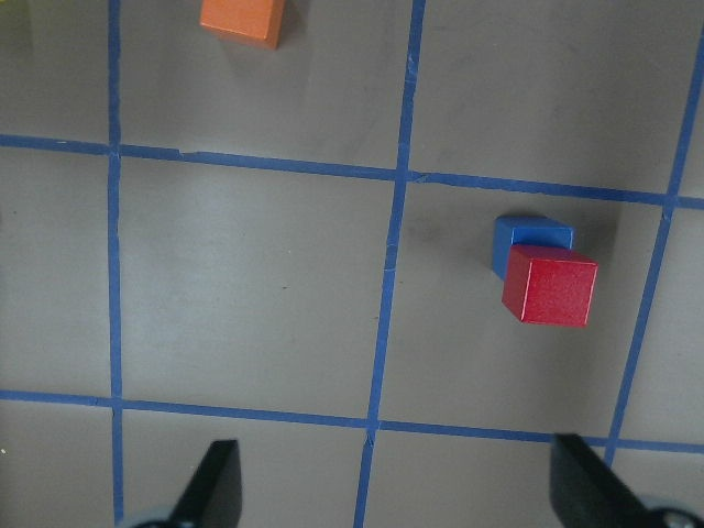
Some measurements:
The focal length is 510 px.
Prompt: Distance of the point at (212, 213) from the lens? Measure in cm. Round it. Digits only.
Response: 44

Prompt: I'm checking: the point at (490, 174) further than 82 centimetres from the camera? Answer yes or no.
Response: No.

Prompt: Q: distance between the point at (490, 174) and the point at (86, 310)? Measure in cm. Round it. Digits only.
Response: 38

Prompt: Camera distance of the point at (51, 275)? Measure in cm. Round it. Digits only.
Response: 46

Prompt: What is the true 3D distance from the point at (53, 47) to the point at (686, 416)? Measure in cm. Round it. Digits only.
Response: 65

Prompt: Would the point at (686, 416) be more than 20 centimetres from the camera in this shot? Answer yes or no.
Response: Yes.

